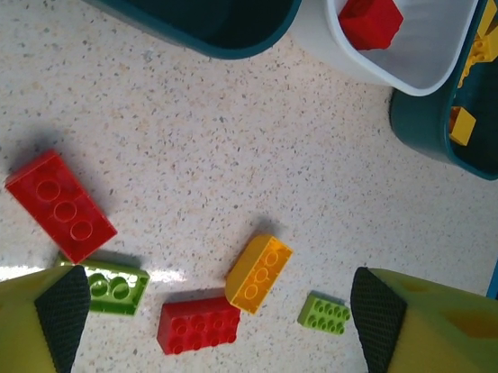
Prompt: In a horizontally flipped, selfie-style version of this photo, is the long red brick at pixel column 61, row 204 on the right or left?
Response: right

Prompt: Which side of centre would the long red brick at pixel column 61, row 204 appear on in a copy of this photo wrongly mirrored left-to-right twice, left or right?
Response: left

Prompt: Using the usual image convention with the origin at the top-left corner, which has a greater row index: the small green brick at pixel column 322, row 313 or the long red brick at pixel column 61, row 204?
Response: the small green brick

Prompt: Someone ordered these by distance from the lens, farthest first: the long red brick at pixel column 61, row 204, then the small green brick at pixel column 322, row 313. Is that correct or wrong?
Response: wrong

